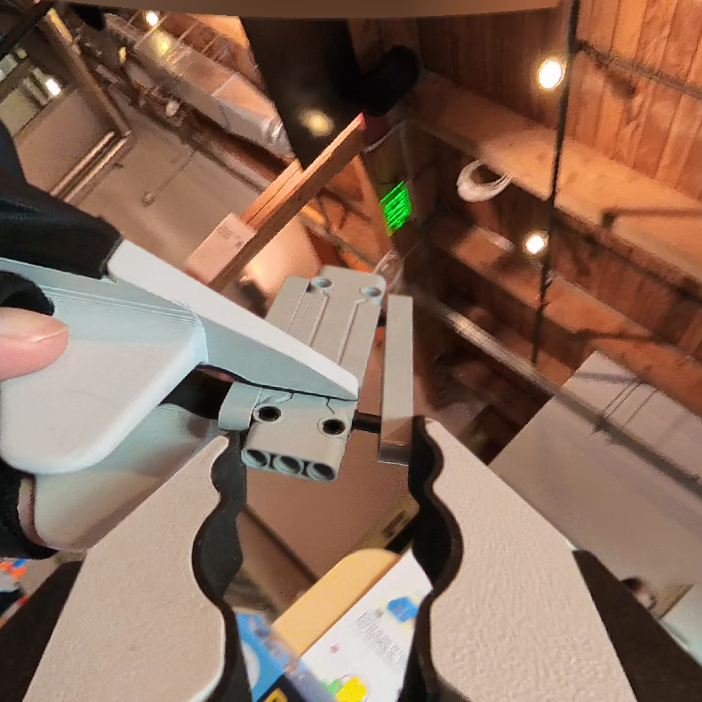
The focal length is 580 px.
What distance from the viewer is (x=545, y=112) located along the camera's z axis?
370.1 centimetres

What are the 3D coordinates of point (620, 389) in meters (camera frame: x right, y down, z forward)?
(2.174, 0.373, 4.833)

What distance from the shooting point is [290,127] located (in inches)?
145.77

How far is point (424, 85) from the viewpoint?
4.185m

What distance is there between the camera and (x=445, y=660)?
68mm

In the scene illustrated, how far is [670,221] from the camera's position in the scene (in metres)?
3.285

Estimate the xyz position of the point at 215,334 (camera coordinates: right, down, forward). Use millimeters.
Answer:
(-32, -2, 139)

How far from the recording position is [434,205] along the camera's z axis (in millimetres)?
5215

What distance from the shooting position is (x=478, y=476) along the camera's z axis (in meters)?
0.109

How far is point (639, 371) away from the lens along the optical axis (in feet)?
13.900

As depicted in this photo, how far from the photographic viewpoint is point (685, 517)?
423.2cm

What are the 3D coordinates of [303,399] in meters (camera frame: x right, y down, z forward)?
(-0.012, 0.014, 0.146)

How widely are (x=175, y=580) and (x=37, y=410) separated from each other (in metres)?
0.056
